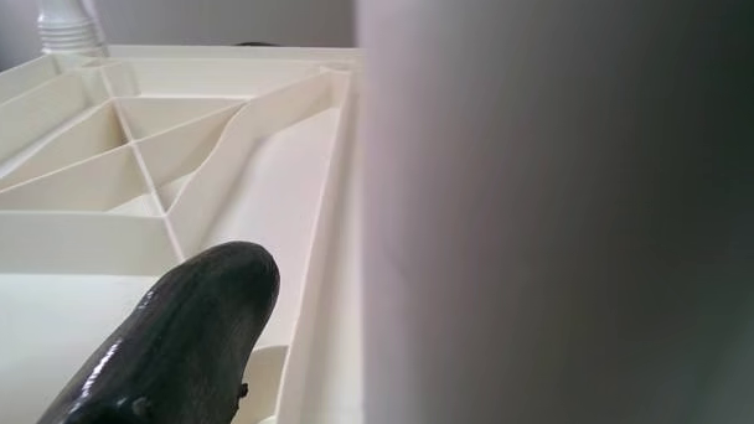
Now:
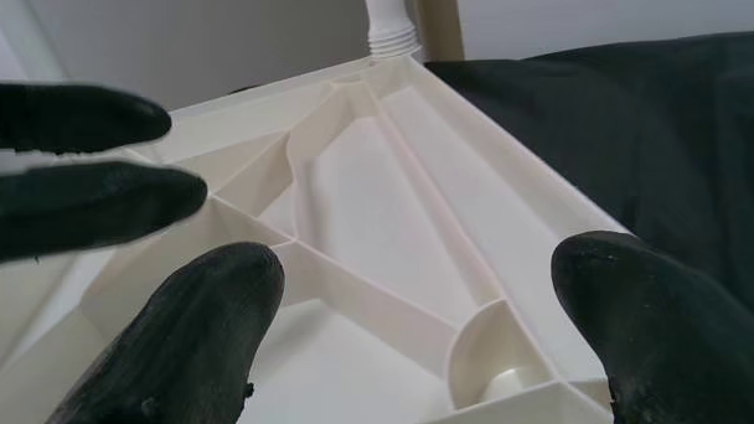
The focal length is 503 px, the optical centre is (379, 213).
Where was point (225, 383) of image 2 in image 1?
on the gripper
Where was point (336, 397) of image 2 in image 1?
hidden
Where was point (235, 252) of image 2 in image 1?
on the gripper
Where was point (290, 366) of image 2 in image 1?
hidden
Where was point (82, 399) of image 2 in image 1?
on the gripper
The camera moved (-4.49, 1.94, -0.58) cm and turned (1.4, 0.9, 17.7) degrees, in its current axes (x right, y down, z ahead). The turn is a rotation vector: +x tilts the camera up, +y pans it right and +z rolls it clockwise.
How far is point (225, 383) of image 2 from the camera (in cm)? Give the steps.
In image 1: it moves with the camera, so can't triangulate
Depth: about 7.4 cm
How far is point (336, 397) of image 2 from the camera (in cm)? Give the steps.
In image 1: hidden, so can't triangulate
Depth: about 16.9 cm
